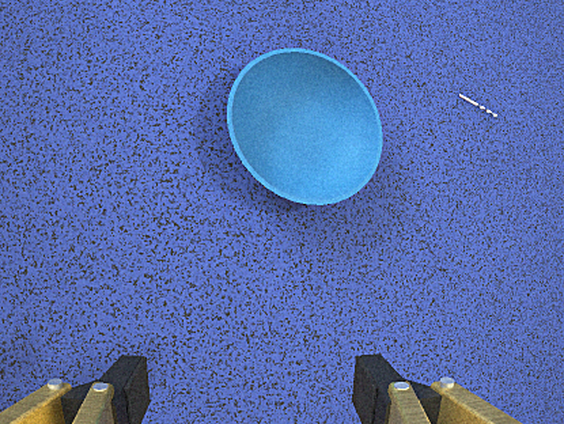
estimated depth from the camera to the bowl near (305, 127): 29.4cm
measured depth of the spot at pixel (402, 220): 31.4cm
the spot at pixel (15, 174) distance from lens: 22.9cm
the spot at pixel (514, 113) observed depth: 38.4cm
